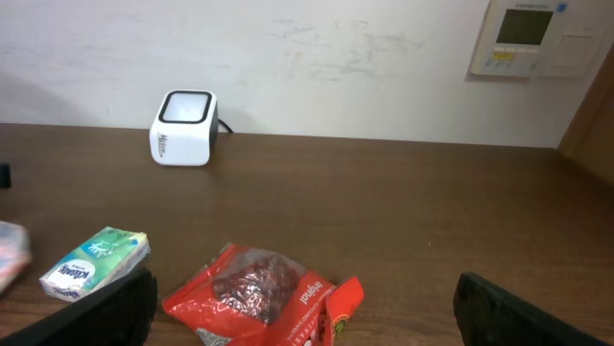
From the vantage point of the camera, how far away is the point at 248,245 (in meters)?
0.35

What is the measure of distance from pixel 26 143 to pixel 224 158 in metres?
0.34

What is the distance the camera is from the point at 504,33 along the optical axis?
521mm

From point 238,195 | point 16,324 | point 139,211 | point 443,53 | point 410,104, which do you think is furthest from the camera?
point 410,104

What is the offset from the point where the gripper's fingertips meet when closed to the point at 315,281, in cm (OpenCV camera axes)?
(0.9, 5.8, 17.0)

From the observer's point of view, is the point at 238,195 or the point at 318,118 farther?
the point at 318,118

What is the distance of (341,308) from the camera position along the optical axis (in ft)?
0.81

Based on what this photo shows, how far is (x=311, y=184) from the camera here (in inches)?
18.65

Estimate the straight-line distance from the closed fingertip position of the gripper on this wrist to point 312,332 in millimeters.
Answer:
157

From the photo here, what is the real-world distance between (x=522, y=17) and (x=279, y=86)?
424 millimetres

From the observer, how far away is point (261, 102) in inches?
23.54

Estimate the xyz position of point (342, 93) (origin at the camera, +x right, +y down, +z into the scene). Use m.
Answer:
(0.072, -0.148, 0.590)

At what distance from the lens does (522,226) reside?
0.41m

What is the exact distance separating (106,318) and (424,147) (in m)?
0.62

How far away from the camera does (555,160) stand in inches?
23.79

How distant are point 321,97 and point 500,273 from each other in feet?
1.32

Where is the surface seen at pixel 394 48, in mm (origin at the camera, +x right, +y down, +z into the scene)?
(160, -217, 548)

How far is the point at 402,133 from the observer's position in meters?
0.63

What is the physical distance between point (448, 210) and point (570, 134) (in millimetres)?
403

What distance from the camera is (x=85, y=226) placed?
1.180 ft

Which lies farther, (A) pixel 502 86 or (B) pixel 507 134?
(B) pixel 507 134

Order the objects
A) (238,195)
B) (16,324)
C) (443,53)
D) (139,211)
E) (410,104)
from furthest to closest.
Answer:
1. (410,104)
2. (443,53)
3. (238,195)
4. (139,211)
5. (16,324)

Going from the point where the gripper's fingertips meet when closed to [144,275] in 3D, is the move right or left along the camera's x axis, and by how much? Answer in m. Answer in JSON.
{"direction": "left", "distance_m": 0.046}

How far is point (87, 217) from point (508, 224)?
1.763ft

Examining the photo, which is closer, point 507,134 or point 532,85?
point 532,85

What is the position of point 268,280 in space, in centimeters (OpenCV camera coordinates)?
(-3.1, 9.3, 26.7)

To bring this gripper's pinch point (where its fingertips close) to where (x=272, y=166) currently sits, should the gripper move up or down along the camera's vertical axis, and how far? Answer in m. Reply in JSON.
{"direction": "up", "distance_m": 0.043}
